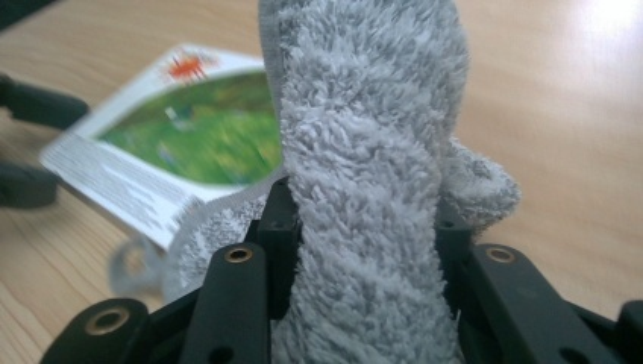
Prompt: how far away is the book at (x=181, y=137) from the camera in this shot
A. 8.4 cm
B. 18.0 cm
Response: B

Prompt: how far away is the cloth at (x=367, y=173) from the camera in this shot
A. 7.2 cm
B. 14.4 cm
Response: A

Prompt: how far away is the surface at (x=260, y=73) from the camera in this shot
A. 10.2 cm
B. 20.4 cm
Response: B

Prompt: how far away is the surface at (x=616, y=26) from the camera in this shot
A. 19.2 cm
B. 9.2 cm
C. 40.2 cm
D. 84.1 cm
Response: A

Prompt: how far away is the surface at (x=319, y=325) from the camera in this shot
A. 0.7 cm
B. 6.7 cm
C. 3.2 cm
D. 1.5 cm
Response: B

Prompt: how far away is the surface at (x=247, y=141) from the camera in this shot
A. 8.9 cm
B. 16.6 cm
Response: B

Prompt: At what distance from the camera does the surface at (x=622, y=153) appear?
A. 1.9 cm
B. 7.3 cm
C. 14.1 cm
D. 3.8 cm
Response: C

